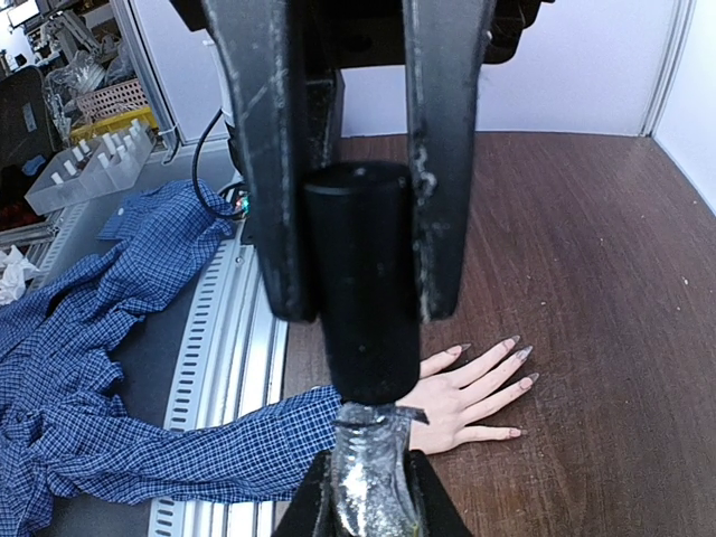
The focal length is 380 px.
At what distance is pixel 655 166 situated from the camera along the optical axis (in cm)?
55.1

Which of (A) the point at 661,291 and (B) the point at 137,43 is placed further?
(B) the point at 137,43

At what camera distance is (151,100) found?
59.9cm

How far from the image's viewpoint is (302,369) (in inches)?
14.79

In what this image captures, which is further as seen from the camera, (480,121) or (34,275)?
(480,121)

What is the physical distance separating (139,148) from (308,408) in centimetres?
63.9

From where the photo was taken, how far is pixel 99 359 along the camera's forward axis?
0.36 m

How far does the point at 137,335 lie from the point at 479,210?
0.48 m

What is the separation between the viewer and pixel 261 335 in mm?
403

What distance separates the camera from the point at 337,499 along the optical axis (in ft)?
0.22

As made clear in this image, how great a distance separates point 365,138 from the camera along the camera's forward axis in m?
0.64

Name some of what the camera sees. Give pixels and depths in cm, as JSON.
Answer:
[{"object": "ribbed aluminium rail", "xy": [229, 336], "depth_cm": 40.4}, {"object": "small glittery polish bottle", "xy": [375, 481], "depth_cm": 6.6}]

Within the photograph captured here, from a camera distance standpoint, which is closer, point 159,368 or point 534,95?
point 159,368

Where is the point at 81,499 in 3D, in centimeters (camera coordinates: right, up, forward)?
(-30.5, -25.3, 27.6)

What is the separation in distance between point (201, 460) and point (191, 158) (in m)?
0.56

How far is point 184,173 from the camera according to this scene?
61.9cm

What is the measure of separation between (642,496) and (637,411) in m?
0.09

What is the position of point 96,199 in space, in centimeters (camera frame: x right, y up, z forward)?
(-52.2, 13.0, 61.1)
